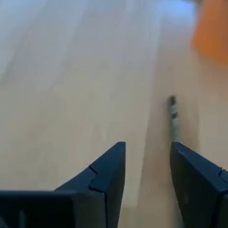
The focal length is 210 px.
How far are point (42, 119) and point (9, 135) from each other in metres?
0.03

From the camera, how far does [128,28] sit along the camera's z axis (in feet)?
0.78

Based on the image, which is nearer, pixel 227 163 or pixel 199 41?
pixel 227 163

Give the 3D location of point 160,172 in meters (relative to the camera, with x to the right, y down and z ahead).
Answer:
(0.037, 0.046, 0.159)

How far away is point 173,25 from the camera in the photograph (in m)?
0.25

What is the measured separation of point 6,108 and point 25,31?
0.09 meters

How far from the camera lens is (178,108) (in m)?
0.19

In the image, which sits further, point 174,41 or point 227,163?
point 174,41

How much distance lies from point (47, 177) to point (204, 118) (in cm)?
14.4

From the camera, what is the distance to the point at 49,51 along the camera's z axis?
0.689 feet

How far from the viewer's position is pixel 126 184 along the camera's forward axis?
15.3cm

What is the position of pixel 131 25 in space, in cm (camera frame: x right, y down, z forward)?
(2.1, -10.4, 24.0)

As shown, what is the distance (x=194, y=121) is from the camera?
0.18 meters

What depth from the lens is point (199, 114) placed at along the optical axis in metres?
0.19

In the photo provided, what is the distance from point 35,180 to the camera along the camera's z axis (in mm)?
151

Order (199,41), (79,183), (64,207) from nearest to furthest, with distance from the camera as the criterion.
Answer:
(64,207), (79,183), (199,41)

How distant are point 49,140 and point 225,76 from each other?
0.624ft

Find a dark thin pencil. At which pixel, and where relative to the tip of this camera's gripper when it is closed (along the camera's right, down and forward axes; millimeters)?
[175, 120], offset (36, -14, 73)
